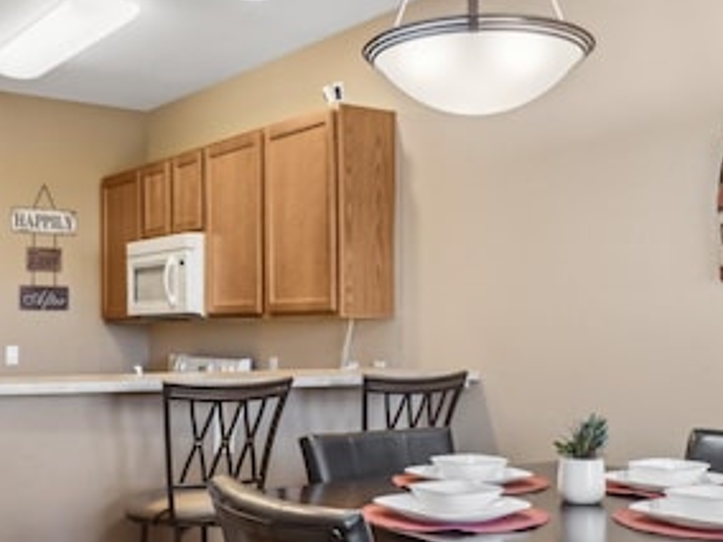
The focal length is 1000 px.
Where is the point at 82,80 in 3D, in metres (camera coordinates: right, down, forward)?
(-1.51, -1.03, 5.49)

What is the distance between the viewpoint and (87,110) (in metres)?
6.07

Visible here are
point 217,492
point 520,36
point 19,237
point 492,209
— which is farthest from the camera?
point 19,237

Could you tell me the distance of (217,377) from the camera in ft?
10.8

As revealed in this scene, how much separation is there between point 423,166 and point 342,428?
117 centimetres

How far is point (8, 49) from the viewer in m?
4.65

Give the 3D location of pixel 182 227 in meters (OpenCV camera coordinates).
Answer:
(-0.93, -0.22, 5.19)

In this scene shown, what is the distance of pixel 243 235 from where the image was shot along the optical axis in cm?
472

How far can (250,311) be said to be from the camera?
4.70 metres

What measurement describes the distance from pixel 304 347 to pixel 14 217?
202cm

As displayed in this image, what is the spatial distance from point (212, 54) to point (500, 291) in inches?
82.1

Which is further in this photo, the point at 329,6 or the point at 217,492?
the point at 329,6

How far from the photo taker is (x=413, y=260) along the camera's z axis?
4.21 m

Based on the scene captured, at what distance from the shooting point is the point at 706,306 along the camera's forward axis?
3.06m

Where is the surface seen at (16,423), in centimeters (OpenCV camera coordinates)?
(-108, 48, 310)

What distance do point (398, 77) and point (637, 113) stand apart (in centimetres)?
128

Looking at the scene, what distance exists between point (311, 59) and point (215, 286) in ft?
3.90

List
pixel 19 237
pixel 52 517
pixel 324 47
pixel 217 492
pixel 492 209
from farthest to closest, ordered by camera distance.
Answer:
pixel 19 237
pixel 324 47
pixel 492 209
pixel 52 517
pixel 217 492

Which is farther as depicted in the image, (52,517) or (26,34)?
(26,34)

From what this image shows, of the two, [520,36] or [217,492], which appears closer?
[217,492]

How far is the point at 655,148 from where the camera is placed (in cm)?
325

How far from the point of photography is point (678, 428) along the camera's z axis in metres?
3.13

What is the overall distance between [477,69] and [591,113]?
4.49 feet
